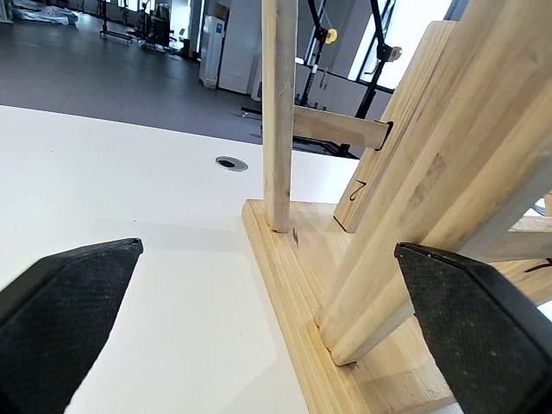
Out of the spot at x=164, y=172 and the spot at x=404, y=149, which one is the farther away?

The spot at x=164, y=172

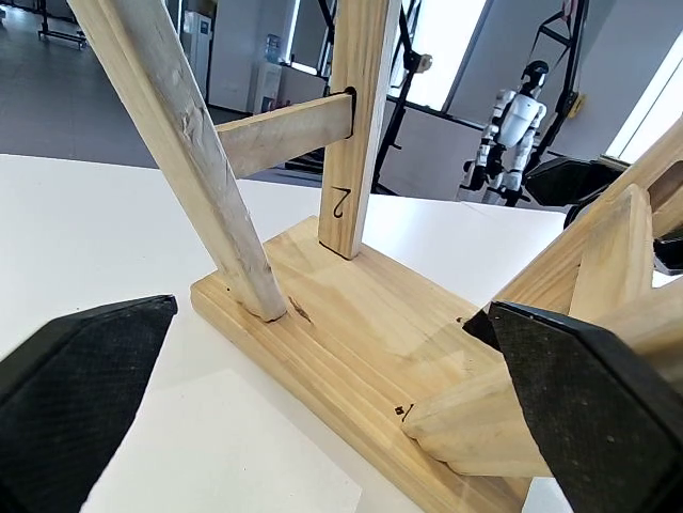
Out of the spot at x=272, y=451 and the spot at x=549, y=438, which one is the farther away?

The spot at x=272, y=451

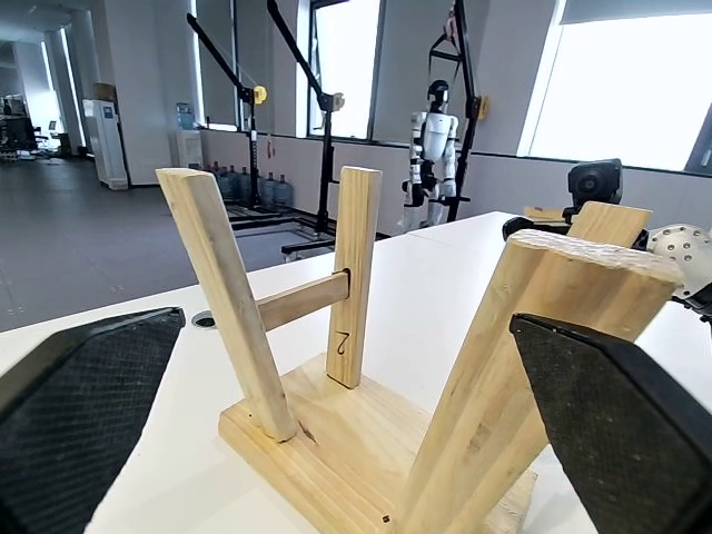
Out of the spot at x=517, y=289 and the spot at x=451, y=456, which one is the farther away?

The spot at x=451, y=456

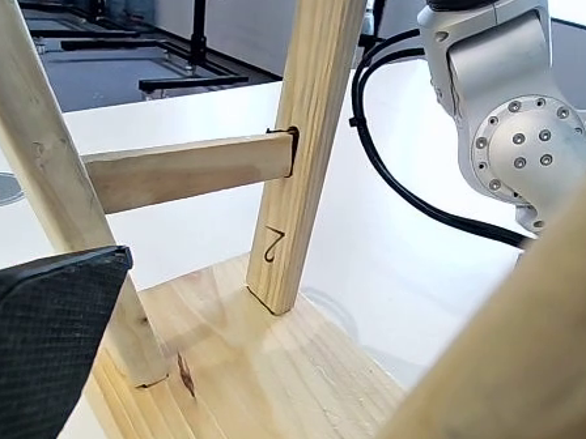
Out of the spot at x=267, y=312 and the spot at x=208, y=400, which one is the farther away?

The spot at x=267, y=312

